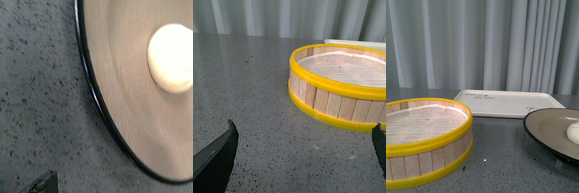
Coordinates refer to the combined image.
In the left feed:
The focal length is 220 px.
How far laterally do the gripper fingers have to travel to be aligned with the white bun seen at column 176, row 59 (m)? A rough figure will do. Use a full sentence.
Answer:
To line the gripper up with the white bun seen at column 176, row 59, it needs to move 0.03 m to the right.
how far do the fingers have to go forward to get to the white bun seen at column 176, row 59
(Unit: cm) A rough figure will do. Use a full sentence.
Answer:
Counting only the direction the gripper points, the white bun seen at column 176, row 59 is ahead of the jaw tips by 10 cm.
